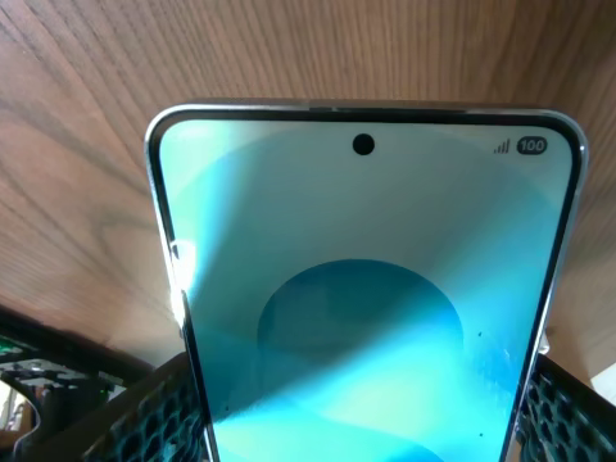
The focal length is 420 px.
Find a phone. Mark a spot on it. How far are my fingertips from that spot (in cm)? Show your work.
Where the fingertips would meet: at (350, 379), depth ≈ 9.5 cm
Phone: at (365, 223), depth ≈ 7.2 cm
Forward = object depth - fingertip depth = 7.2 - 9.5 = -2.3 cm
Right of the fingertips ≈ 0.3 cm
Down from the fingertips ≈ -3.5 cm
Total distance = √(forward² + right² + down²) = √((-2.3)² + 0.3² + (-3.5)²) = 4.2 cm
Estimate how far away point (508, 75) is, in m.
0.199
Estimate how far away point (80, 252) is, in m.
0.296
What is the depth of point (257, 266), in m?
0.076
